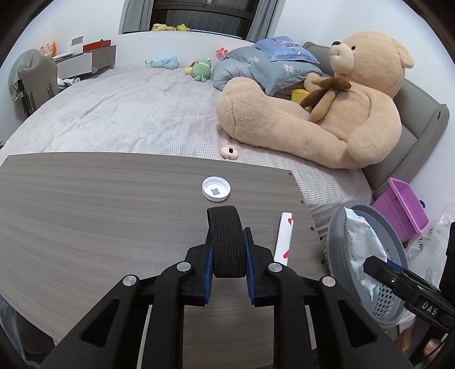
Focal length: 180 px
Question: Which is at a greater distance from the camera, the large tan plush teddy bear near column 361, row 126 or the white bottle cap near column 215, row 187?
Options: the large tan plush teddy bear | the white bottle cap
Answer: the large tan plush teddy bear

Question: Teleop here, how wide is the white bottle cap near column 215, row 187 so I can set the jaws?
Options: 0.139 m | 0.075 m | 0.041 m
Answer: 0.041 m

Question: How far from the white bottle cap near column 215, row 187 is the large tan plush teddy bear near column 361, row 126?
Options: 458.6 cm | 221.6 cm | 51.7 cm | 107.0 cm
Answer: 51.7 cm

